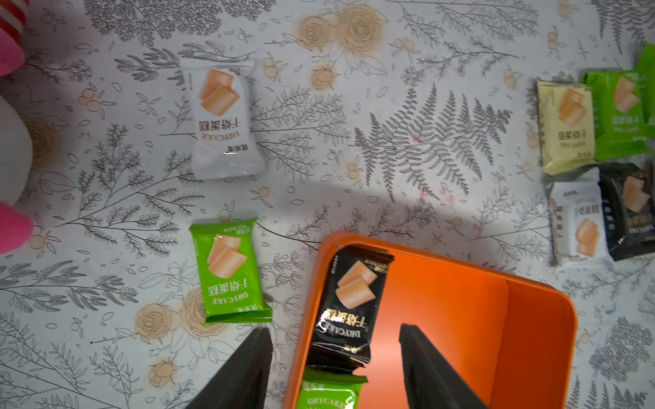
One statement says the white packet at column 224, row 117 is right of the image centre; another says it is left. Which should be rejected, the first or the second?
the first
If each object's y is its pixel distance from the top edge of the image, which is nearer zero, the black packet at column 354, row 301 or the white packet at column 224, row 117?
the white packet
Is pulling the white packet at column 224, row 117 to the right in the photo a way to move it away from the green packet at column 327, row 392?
no
